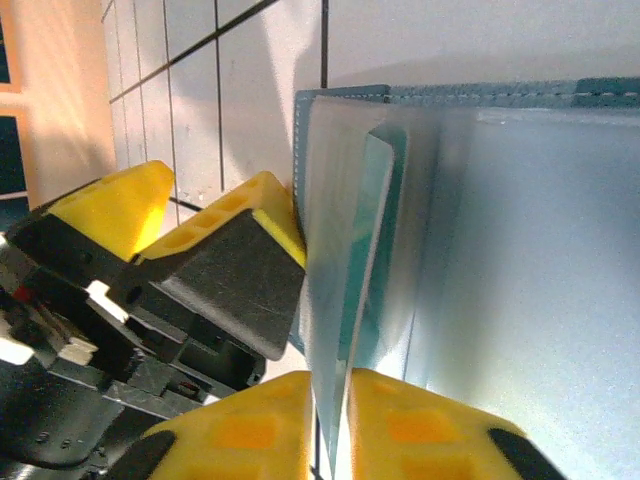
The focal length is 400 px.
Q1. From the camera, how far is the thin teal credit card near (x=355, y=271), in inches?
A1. Roughly 3.7 inches.

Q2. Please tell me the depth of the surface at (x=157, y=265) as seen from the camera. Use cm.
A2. Approximately 11.8 centimeters.

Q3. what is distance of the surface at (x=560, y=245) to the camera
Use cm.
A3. Its depth is about 7.7 centimeters.

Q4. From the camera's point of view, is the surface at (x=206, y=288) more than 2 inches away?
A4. yes

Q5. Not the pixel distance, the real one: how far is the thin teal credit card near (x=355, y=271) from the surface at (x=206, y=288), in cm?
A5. Best guess: 5.0 centimeters.

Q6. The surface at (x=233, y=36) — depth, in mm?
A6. I'd estimate 193 millimeters.

